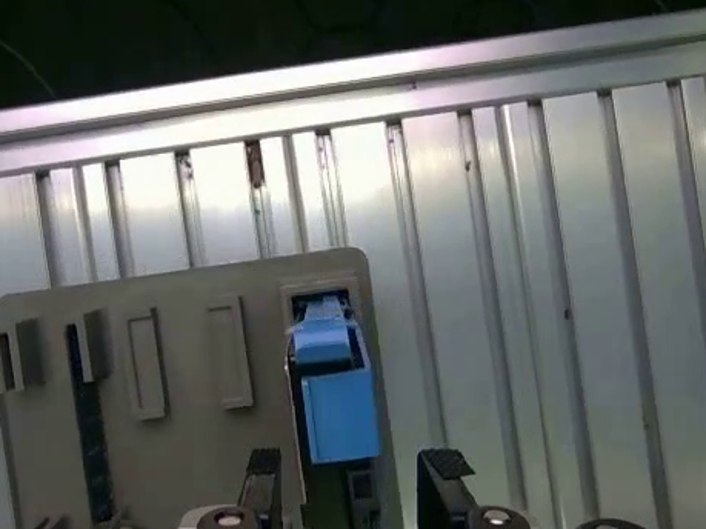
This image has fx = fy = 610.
Question: Checking: how far is the tray near (162,357) from my camera right now? A rough figure will do.
Answer: It's 328mm away.

Question: Which of the two, the spot at (240,479) or the disk near (333,403), is further from the camera?
Answer: Farther: the spot at (240,479)

Question: does the camera sit more than 200mm from the spot at (566,225)
(yes/no)
Answer: yes

